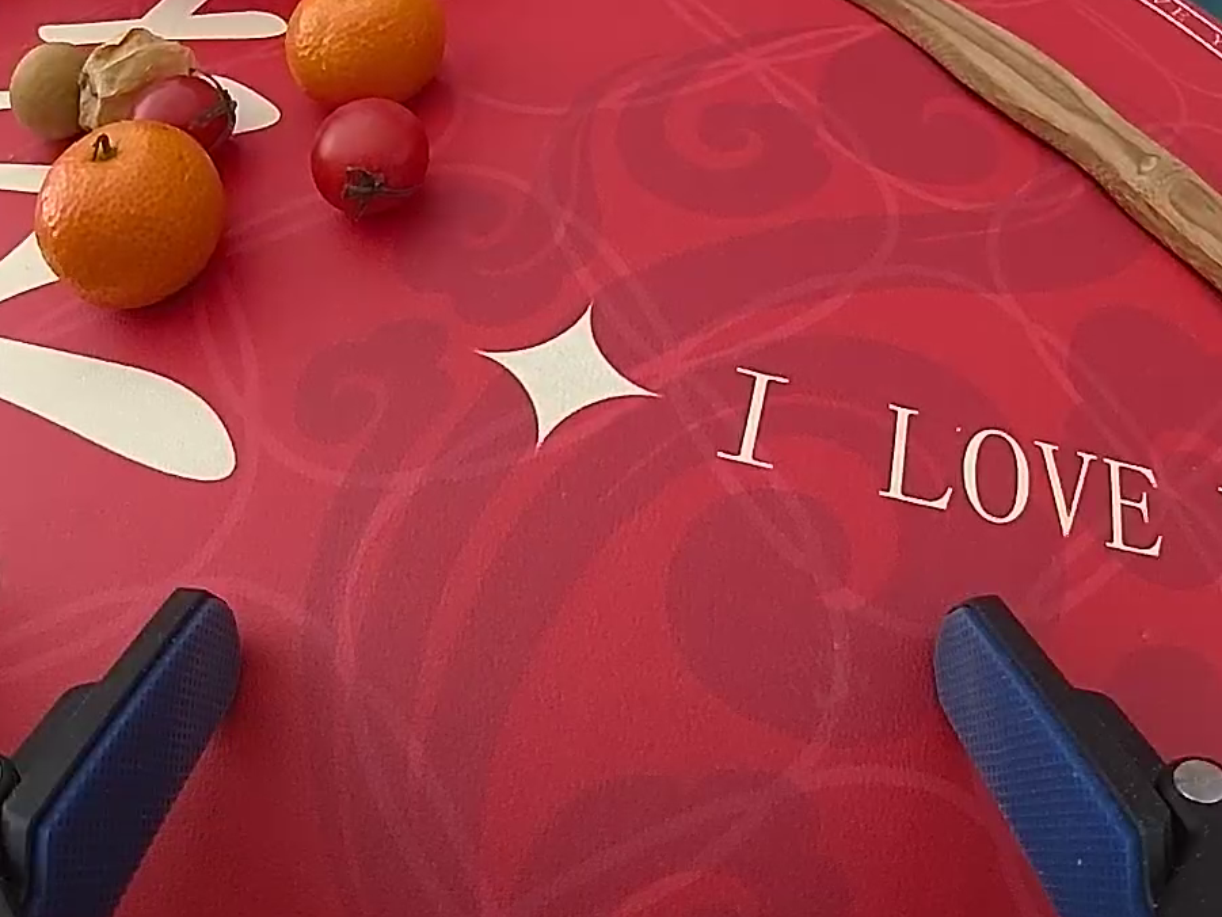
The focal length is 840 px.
Hey, how wide's the small red fruit at 368,151? -> Around 2.3 cm, I'd say.
Do you think the orange at 134,206 or the kiwi at 44,83 is closer to the camera? -> Looks like the orange.
the depth at the small red fruit at 368,151? -> That's 14.8 cm.
